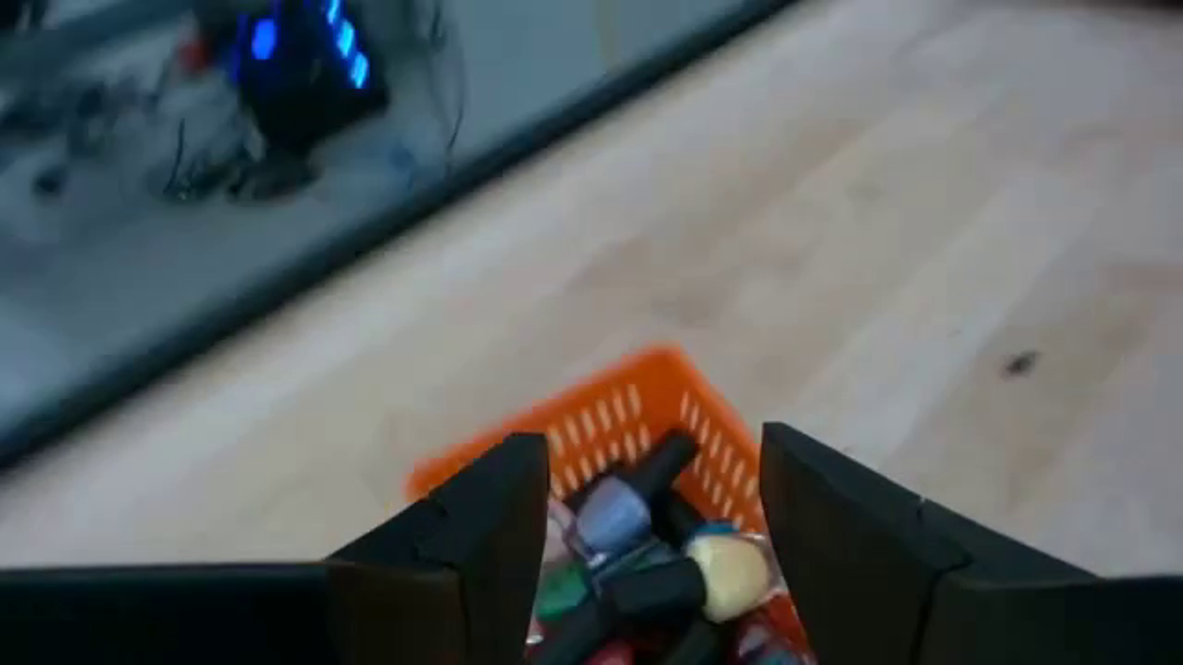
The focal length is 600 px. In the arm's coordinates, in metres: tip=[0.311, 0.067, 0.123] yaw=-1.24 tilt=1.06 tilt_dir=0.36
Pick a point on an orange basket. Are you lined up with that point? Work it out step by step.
Orange basket: at (651, 396)
Going straight down, the gripper lands at: (649, 608)
Gap right in the image ≈ 0.005 m
Gap up in the image ≈ 0.081 m
Image right, in the arm's axes = (cos(yaw), sin(yaw)) = (cos(-1.24), sin(-1.24)) = (0.325, -0.946)
Image up, in the arm's axes = (-sin(yaw), cos(yaw)) = (0.946, 0.325)
Move = gap right × image right + gap up × image up = 0.005 × (0.325, -0.946) + 0.081 × (0.946, 0.325) = (0.078, 0.022) m
Target = tip + move = (0.311, 0.067) + (0.078, 0.022) = (0.389, 0.089) m
Distance to move = √(0.078² + 0.022²) = 0.081 m
Lined up (within 0.02 m)? 0.081 ≥ 0.02, so no
